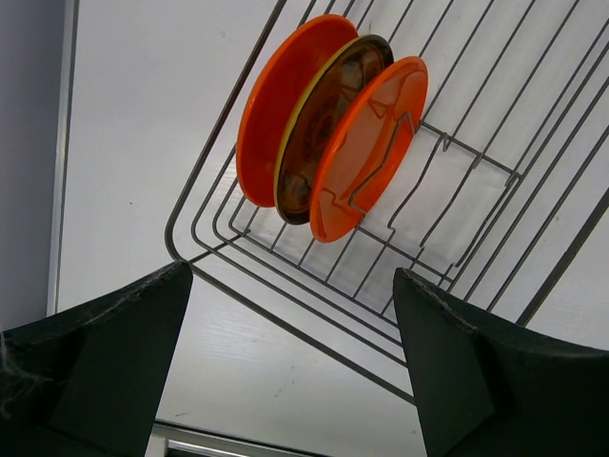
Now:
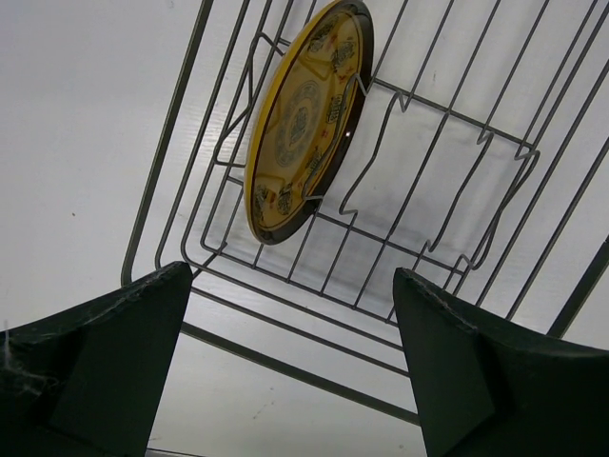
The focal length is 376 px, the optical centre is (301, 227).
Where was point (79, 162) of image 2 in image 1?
[136, 156]
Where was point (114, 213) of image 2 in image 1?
[161, 201]
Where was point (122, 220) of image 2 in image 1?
[167, 208]
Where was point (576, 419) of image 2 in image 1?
on the gripper
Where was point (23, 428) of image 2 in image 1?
on the gripper
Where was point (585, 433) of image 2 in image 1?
on the gripper
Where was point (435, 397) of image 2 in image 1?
on the gripper
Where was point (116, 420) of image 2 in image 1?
on the gripper
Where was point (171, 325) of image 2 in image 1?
on the gripper
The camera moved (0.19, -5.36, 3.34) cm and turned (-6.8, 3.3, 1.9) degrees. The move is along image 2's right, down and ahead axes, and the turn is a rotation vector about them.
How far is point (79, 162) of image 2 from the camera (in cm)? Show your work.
Match in image 1: (136, 156)
Lens distortion: small
Corrected for the turn = (136, 156) rotated by (6.8, -3.3, -1.9) degrees = (101, 112)
Shift in y = 112 - 162 = -50 px
Pixels from centre = 112 - 227 = -115 px
Depth = (focal length * move down - pixels from centre * move ahead) / shift = (376 * (-5.36) - (-115) * 3.34) / (-50) = (-2015.36 - (-384.1)) / (-50) = -1631.26 / (-50) = 32.6 cm
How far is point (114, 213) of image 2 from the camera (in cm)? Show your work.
Match in image 1: (161, 201)
Lens distortion: small
Corrected for the turn = (161, 201) rotated by (6.8, -3.3, -1.9) degrees = (132, 160)
Shift in y = 160 - 213 = -53 px
Pixels from centre = 160 - 227 = -67 px
Depth = (focal length * move down - pixels from centre * move ahead) / shift = (376 * (-5.36) - (-67) * 3.34) / (-53) = (-2015.36 - (-223.78)) / (-53) = -1791.58 / (-53) = 33.8 cm
